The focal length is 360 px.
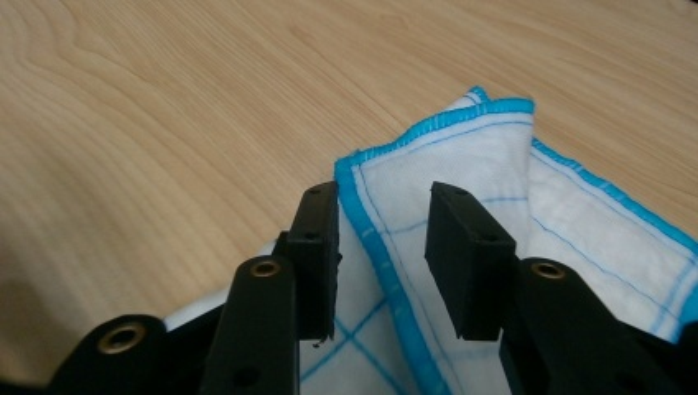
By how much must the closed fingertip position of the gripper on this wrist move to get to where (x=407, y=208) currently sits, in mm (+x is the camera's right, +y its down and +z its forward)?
(16, -4, 35)

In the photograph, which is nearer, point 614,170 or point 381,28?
point 614,170

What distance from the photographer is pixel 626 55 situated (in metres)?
0.23

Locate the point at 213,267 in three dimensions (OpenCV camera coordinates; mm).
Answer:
(-53, 27, 141)

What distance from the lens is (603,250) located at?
150 millimetres

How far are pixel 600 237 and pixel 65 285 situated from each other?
218 mm

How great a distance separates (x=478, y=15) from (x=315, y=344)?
24.0cm

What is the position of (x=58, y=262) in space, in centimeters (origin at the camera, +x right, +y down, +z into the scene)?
(-11.3, 2.5, 13.9)

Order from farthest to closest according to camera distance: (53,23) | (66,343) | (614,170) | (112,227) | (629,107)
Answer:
1. (53,23)
2. (629,107)
3. (614,170)
4. (112,227)
5. (66,343)

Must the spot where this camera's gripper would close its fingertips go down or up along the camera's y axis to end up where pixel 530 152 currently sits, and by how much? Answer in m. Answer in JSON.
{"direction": "up", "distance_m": 0.031}

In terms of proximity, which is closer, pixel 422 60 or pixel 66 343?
pixel 66 343

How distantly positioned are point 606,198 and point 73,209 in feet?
0.78

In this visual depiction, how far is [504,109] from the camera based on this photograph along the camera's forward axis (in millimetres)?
176

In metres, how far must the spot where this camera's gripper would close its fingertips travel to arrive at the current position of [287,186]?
0.06

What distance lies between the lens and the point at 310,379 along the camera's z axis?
119 mm

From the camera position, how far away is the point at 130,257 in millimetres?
141

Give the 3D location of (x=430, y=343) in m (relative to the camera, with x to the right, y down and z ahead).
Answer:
(0.029, 0.051, 0.125)

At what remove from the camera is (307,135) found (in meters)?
0.18

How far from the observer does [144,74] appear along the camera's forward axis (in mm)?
200

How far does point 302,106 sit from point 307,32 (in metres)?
0.07

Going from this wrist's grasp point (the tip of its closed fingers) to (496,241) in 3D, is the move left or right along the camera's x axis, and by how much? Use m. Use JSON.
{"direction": "right", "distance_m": 0.021}

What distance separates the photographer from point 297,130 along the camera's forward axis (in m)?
0.18

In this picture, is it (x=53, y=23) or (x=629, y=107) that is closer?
(x=629, y=107)

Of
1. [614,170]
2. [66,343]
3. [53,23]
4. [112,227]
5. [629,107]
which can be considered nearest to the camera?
[66,343]

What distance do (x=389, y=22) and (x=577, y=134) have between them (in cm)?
13.5

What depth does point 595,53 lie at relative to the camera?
22.9 cm

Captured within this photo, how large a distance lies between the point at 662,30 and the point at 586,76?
89mm
